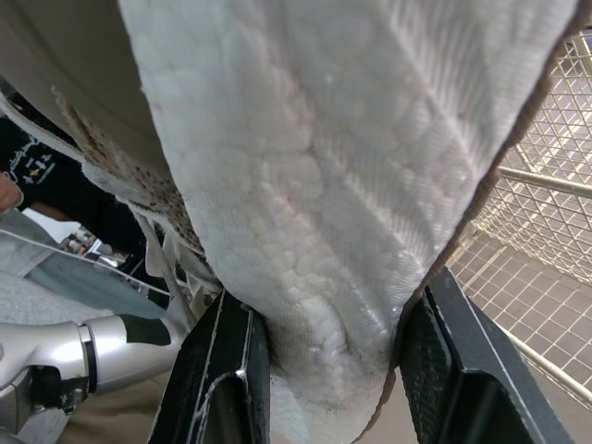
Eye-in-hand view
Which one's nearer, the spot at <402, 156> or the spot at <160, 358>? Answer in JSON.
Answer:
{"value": "spot at <402, 156>"}
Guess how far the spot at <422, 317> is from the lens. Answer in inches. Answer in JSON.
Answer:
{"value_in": 2.6}
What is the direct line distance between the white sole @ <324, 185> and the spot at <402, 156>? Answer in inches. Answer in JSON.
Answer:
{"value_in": 0.5}
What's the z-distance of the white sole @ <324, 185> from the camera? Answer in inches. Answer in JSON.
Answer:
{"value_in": 2.2}
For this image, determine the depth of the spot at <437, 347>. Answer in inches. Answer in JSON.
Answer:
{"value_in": 2.4}
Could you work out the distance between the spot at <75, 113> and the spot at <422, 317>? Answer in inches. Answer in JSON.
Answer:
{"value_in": 2.9}
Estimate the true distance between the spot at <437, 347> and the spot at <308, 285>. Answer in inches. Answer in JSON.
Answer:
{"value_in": 1.0}
